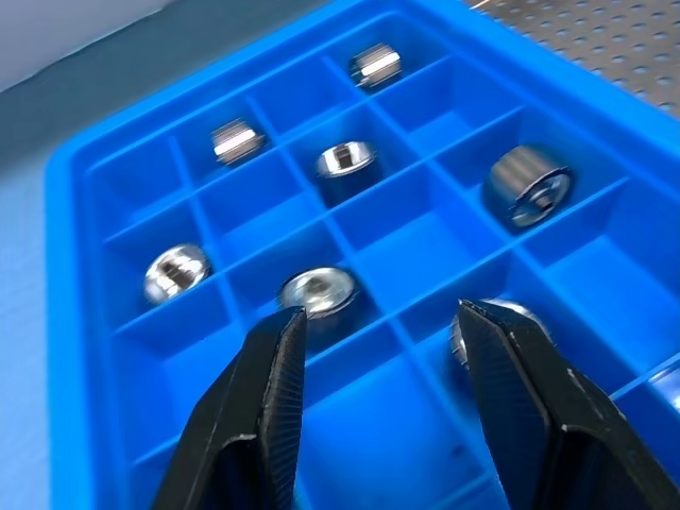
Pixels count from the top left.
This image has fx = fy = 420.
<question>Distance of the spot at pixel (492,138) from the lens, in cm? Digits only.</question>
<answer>19.3</answer>
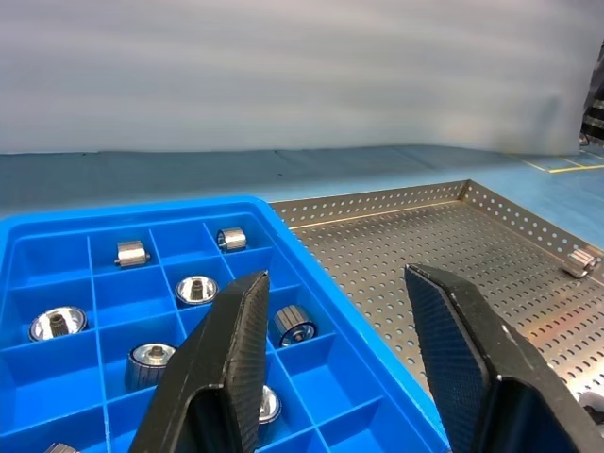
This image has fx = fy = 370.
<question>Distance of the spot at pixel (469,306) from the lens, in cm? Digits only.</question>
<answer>7.8</answer>
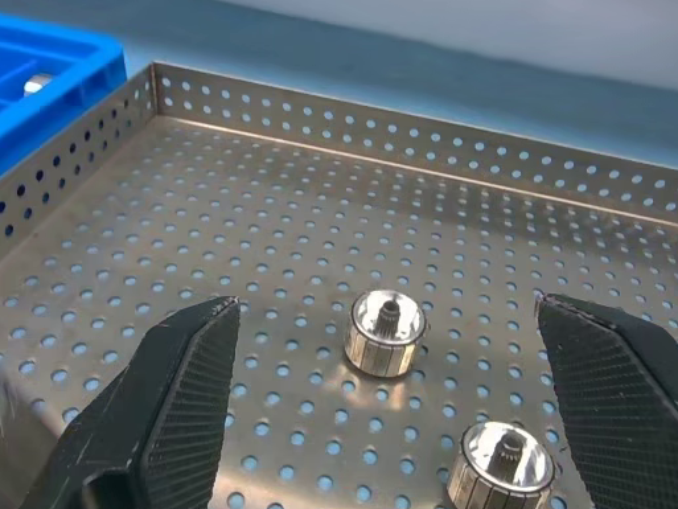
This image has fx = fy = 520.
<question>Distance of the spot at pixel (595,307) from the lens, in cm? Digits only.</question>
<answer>8.9</answer>
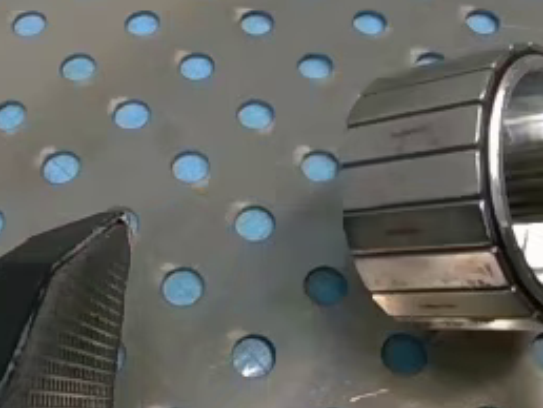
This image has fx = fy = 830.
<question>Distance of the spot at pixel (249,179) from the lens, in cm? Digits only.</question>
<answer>13.6</answer>
